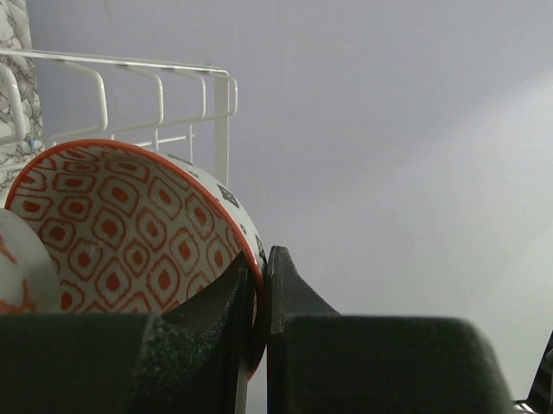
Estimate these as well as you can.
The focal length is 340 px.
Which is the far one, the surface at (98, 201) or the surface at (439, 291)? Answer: the surface at (439, 291)
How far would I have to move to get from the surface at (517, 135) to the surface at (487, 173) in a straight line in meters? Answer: approximately 0.082 m
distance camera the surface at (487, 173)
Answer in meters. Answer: approximately 0.601 m
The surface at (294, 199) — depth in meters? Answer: approximately 0.546 m
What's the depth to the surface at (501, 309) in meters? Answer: approximately 0.697 m
